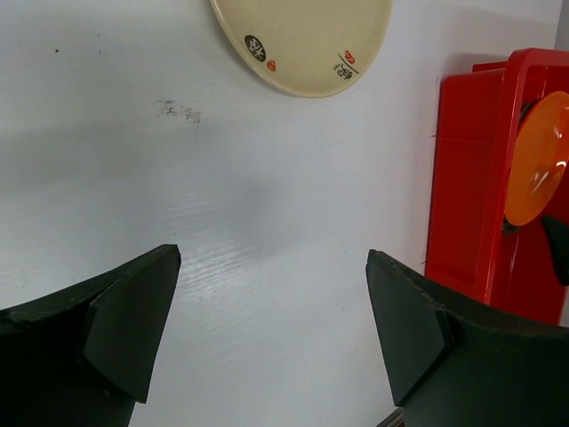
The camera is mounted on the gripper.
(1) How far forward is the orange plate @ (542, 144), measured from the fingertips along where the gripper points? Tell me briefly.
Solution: Close to 23.3 centimetres.
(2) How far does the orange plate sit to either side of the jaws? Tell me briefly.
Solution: 29.7 centimetres right, more or less.
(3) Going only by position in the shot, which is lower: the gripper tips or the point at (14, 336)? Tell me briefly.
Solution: In the shot, the point at (14, 336) appears lower than the gripper tips.
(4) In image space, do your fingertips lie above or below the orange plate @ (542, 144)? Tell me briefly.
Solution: In the photo, the fingertips are below the orange plate @ (542, 144).
